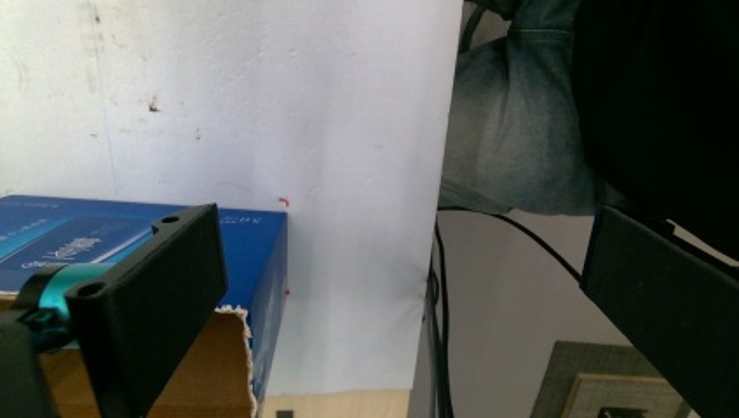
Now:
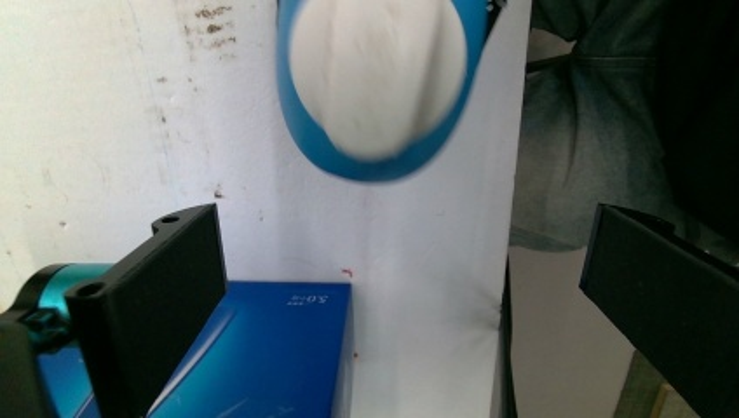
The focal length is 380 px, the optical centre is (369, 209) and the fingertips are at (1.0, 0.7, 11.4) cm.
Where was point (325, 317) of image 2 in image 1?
[257, 238]
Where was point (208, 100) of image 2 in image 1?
[149, 3]
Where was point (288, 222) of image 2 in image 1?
[226, 143]
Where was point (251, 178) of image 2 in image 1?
[190, 93]
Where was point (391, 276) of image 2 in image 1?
[327, 207]
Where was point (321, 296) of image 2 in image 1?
[255, 218]
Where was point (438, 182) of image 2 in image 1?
[378, 114]
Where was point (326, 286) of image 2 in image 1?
[261, 212]
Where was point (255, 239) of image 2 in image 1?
[190, 160]
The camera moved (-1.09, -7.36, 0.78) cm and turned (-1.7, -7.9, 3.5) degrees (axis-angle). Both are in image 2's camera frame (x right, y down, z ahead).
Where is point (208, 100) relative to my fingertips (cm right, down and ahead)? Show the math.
Same point in image 1: (149, 3)
Lens distortion: small
Corrected for the turn = (149, 3) rotated by (1.7, 7.9, -3.5) degrees = (200, 15)
Shift in y = 15 - 100 = -85 px
Pixels from centre = 15 - 209 = -194 px
Depth = (focal length * move down - pixels from centre * move ahead) / shift = (380 * (-7.36) - (-194) * 0.78) / (-85) = (-2796.8 - (-151.32)) / (-85) = -2645.48 / (-85) = 31.1 cm
Right of the camera: about -13.4 cm
Down from the camera: about -9.0 cm
From the fingertips = (right, down, depth) - fingertips = (-13.4, -9.0, 31.1) - (1.0, 0.7, 11.4) = (-14.4, -9.7, 19.7) cm
If I closed now, would that point be between the fingertips? no
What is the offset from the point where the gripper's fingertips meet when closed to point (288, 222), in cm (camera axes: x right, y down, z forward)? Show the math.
Same point in image 1: (226, 143)
Lens distortion: small
Corrected for the turn = (226, 143) rotated by (1.7, 7.9, -3.5) degrees = (279, 141)
Shift in y = 141 - 222 = -81 px
Pixels from centre = 141 - 209 = -68 px
Depth = (focal length * move down - pixels from centre * move ahead) / shift = (380 * (-7.36) - (-68) * 0.78) / (-81) = (-2796.8 - (-53.04)) / (-81) = -2743.76 / (-81) = 33.9 cm
Right of the camera = (x - centre x) * depth / focal length = (288 - 369) * 33.9 / 380 = -7.2 cm
Down from the camera = (y - centre y) * depth / focal length = (222 - 209) * 33.9 / 380 = 1.2 cm
From the fingertips = (right, down, depth) - fingertips = (-7.2, 1.2, 33.9) - (1.0, 0.7, 11.4) = (-8.2, 0.5, 22.5) cm
If I closed now, would that point be between the fingertips? no
